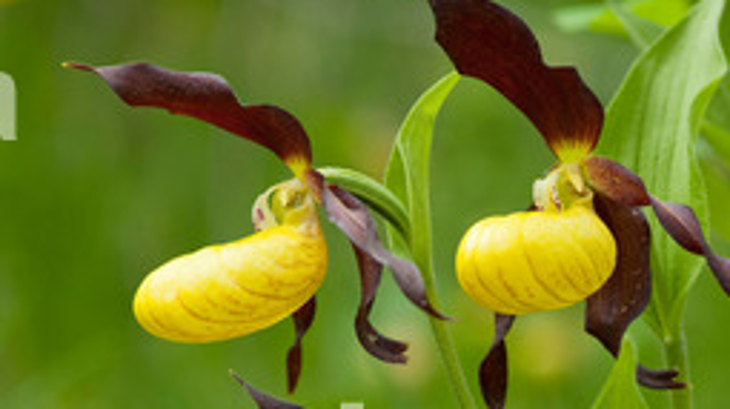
What is the Euclidean distance between the dark maroon petal located at 207,104 and the lady's slipper orchid located at 565,204? Report lengths in cm. Digits only.
6.6
What's the camera depth reading for the lady's slipper orchid located at 565,204? Report lengths in cm. Digits only.
38.3
I'd like the distance from the camera to the surface at 390,198. Report lengths in cm. Digits only.
38.3
Distance between the surface at 705,30 and the surface at 522,267 please
Report lengths in cm. Digits only.
7.0
What's the 3D distance the surface at 390,198 to the surface at 682,64? Report lengths in cm. Digits only.
6.3
Range to the dark maroon petal located at 207,104? Report lengths in cm. Digits only.
37.2
What depth would a depth sensor at the camera report for the surface at 682,64? Report lengths in cm. Digits only.
40.0
